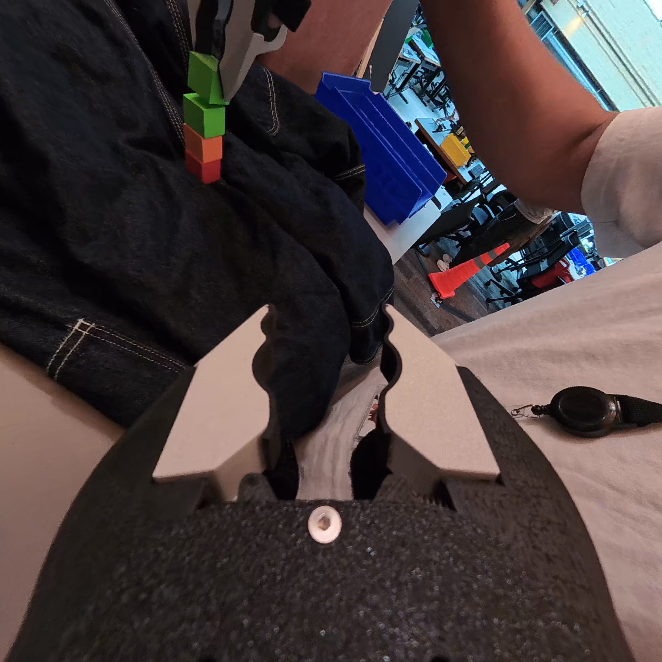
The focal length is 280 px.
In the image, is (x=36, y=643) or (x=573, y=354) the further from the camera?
(x=573, y=354)

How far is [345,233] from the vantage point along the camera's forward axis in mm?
356

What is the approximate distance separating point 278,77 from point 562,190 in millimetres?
401

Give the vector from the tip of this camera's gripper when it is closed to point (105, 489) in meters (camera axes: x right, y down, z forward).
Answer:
(-0.047, 0.048, -0.094)

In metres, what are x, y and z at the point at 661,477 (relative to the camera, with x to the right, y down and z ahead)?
(0.170, 0.075, 0.143)

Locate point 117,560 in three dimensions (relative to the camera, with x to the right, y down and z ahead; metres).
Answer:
(-0.037, 0.040, 0.049)

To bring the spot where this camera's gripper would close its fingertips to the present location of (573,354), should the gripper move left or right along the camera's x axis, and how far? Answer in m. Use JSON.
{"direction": "right", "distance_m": 0.184}

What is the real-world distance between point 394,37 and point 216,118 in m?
1.42

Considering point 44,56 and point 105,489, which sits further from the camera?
point 44,56

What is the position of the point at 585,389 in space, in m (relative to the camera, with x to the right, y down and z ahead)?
(0.165, 0.038, 0.179)

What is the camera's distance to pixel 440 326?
257.0cm

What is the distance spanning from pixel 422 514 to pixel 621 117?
395 millimetres

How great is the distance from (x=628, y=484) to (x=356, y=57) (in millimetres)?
890

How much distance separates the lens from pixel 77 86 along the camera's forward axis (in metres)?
0.25

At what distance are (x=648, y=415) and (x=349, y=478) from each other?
226mm

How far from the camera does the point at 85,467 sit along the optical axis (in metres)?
0.20

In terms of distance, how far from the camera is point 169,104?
0.29m

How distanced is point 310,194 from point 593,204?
1.054 feet

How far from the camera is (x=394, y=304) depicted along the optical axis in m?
2.34

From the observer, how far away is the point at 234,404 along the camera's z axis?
0.256 feet

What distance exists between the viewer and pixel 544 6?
14.000 feet

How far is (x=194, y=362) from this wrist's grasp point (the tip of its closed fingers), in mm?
144

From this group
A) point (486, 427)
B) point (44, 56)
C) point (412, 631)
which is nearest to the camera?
point (412, 631)

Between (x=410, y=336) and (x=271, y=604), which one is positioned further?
(x=410, y=336)

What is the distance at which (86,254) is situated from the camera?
20.4 cm

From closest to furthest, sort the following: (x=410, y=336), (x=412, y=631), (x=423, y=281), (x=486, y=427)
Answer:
(x=412, y=631) < (x=486, y=427) < (x=410, y=336) < (x=423, y=281)

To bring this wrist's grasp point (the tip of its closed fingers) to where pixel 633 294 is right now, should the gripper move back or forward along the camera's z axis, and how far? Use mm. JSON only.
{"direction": "forward", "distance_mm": 58}
